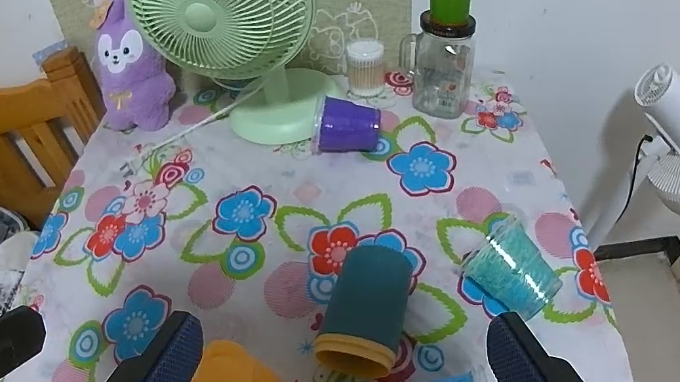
If the purple cup near (347, 125) is nudged a bit to the right in the camera view, does the horizontal gap between it and the purple plush toy near (128, 65) shrink? no
Cropping away the upper part of the picture bit by bit, which of the purple cup near (347, 125) or the purple plush toy near (128, 65) is the last to remain? the purple cup
If the gripper were directly over the purple plush toy near (128, 65) but should be over the purple cup near (347, 125), which way should it shift to correct the error, right or left? right
Reading the photo row by row from the top, which of the green fan near (223, 9) or the purple cup near (347, 125) would you reach first? the green fan
